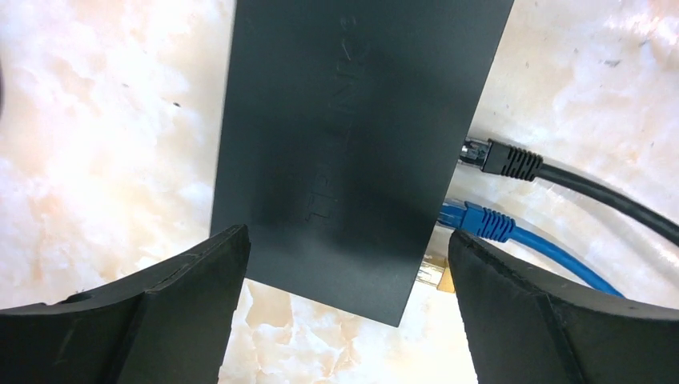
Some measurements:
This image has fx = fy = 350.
As far as I can tell, the spot at pixel <556, 46> is 14 centimetres from the camera.
Along the camera's viewing axis, the spot at pixel <22, 233> is 23 centimetres out.
The spot at pixel <140, 315> lies at a distance from the spot at pixel <299, 232> of about 9 centimetres.
The spot at pixel <299, 232> sits 16 centimetres from the camera.
The estimated depth of the spot at pixel <539, 47> from the camera is 14 centimetres.
Straight-line distance, the spot at pixel <556, 46> to the spot at pixel <22, 233>: 32 centimetres.
The z-distance from the camera to the spot at pixel <261, 276> is 17 centimetres.
